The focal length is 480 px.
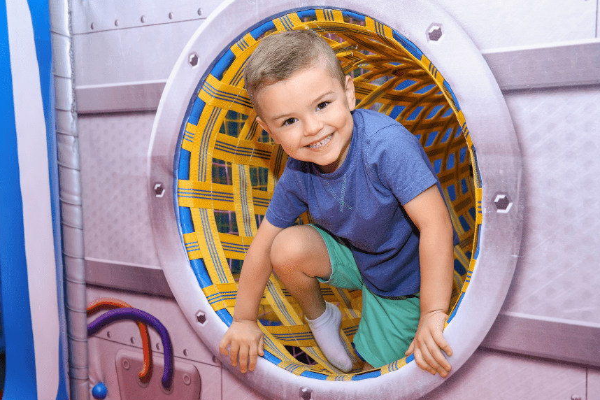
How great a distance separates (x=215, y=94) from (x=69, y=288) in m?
0.58

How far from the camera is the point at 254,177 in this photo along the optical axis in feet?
4.27

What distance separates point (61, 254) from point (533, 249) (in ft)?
3.24

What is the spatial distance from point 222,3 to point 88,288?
72cm

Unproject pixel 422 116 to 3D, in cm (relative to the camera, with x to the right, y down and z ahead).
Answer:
(41, -28, 161)

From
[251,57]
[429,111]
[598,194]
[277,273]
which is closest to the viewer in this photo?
[598,194]

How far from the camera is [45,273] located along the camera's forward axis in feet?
3.56

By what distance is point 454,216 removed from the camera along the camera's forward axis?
1502 mm

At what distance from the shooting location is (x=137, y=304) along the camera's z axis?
3.47 ft

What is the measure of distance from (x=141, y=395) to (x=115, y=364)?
0.32 ft

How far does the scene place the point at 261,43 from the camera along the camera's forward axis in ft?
2.72

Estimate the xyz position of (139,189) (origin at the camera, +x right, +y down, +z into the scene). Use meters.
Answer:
(-0.34, -0.02, 1.02)

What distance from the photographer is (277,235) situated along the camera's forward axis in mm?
971

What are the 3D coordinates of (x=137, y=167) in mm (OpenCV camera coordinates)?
(-346, -69, 1015)

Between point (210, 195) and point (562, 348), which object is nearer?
point (562, 348)

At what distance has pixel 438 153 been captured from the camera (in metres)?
1.71

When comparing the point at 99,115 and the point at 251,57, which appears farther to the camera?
the point at 99,115

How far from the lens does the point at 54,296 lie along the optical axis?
1093 mm

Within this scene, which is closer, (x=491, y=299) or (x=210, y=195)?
(x=491, y=299)

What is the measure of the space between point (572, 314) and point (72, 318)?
1.02 meters

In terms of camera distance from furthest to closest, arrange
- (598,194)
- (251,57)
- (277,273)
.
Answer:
(277,273), (251,57), (598,194)

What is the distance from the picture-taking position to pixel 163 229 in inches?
38.6

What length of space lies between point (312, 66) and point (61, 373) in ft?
3.00
